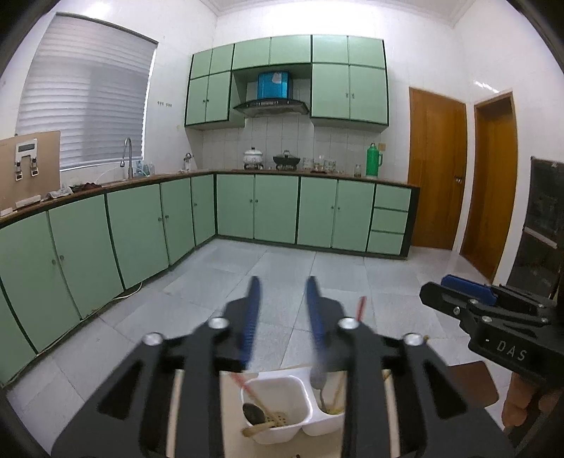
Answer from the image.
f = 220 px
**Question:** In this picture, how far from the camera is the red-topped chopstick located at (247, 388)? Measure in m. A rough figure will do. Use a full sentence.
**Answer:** Measured from the camera, the red-topped chopstick located at (247, 388) is 0.20 m away.

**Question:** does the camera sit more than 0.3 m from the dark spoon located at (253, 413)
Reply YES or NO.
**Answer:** NO

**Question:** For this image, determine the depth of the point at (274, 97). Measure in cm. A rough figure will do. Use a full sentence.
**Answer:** The camera is separated from the point at (274, 97) by 205 cm.

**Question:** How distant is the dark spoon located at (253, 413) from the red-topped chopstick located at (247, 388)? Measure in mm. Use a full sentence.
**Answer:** The 3D distance between the red-topped chopstick located at (247, 388) and the dark spoon located at (253, 413) comes to 38 mm.

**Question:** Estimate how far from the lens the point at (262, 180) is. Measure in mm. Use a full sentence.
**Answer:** The point at (262, 180) has a depth from the camera of 2105 mm.

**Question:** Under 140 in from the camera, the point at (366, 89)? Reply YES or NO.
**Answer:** YES

